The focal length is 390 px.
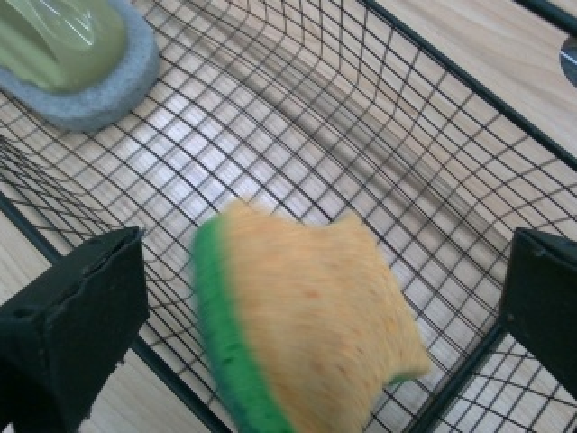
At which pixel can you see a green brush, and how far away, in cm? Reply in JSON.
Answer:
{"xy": [42, 44], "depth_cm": 18.6}

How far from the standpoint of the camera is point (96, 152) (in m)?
0.21

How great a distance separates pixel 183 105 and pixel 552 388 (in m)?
0.24

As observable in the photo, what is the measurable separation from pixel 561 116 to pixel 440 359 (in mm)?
153

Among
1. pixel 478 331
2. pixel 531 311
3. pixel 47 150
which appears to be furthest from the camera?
pixel 47 150

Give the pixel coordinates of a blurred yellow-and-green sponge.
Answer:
(303, 325)

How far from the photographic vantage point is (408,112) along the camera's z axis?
219mm

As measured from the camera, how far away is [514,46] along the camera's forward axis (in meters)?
0.23

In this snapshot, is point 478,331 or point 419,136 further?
point 419,136

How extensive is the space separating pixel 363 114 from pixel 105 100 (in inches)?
5.37

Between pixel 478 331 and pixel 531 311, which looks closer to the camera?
pixel 531 311

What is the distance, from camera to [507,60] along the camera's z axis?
229 mm

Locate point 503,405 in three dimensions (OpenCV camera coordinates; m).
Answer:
(0.102, 0.089, 0.183)

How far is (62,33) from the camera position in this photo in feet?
0.61

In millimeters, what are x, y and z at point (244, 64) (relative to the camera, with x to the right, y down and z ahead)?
(-26, -88, 226)

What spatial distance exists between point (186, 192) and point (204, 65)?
0.08 m

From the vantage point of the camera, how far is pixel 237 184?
20.9 centimetres

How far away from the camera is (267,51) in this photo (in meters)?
0.23

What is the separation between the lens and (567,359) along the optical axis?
0.07 metres

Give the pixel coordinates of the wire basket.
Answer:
(449,181)
